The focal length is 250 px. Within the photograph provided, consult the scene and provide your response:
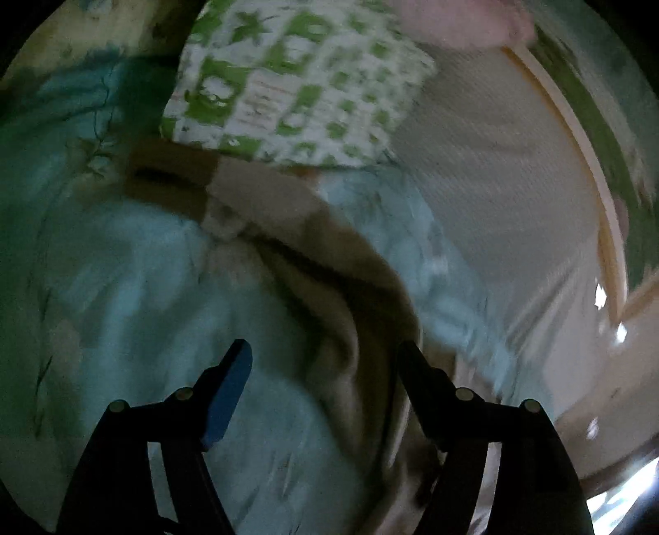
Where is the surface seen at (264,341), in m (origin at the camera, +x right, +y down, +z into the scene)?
(-0.042, 0.044, 0.171)

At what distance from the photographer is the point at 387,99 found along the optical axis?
0.769 ft

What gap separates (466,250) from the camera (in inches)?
17.89

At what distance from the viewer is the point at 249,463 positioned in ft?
0.40

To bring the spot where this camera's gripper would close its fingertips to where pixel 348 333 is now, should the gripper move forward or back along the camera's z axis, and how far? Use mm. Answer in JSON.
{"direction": "forward", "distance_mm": 38}

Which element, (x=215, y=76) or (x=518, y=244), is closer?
(x=215, y=76)

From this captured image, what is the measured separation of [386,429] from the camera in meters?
0.16

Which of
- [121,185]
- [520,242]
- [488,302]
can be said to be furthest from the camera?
[488,302]

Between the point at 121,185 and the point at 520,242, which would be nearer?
the point at 121,185

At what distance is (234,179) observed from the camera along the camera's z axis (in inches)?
6.67

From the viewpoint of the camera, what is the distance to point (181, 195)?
159mm

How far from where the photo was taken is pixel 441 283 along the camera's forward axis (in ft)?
1.25

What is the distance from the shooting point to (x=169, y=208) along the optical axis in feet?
0.51

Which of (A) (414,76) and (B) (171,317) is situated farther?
(A) (414,76)

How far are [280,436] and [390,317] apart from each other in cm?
11.3

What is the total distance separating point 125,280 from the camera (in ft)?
0.40

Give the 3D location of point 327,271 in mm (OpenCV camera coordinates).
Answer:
(2, -5, 193)

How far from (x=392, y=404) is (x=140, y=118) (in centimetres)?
31.2

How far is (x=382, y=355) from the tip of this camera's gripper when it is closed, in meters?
0.07

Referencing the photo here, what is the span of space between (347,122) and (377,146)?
3.85 inches

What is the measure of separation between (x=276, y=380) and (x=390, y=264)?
205 mm

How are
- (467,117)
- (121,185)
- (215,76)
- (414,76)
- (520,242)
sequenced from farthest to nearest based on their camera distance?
(520,242), (467,117), (414,76), (121,185), (215,76)

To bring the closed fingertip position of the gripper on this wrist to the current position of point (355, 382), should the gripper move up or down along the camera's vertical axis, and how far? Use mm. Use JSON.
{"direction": "down", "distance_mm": 41}

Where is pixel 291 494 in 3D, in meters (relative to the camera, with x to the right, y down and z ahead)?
(-0.022, 0.146, 0.125)

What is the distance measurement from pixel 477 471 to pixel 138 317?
171mm

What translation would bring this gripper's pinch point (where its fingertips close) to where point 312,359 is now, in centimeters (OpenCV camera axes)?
(-0.9, 2.8, 5.7)

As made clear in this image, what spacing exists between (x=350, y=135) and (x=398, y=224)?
158 mm
